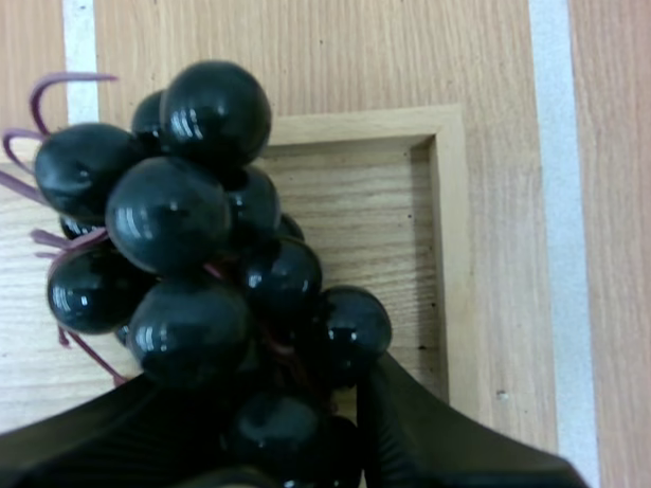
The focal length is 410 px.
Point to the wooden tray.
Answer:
(449, 130)

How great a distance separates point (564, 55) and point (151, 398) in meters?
0.150

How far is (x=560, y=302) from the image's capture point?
128mm

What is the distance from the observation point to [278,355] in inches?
3.92

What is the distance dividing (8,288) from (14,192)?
3.3 centimetres

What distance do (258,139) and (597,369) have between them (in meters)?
0.124

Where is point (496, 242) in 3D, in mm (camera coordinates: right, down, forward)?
(55, 0, 130)

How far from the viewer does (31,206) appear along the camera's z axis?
14.1 centimetres

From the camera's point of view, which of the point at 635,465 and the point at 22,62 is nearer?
the point at 635,465

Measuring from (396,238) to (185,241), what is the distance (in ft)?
0.230

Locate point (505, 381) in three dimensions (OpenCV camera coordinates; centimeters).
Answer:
(5.8, 4.4, 13.0)

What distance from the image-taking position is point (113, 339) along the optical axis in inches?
5.45

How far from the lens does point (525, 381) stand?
0.129 m

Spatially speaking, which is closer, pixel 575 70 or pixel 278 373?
pixel 278 373

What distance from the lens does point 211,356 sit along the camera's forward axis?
0.075 meters

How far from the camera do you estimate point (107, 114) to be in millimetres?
147

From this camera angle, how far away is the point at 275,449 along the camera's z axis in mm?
80

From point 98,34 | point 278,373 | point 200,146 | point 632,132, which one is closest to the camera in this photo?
point 200,146
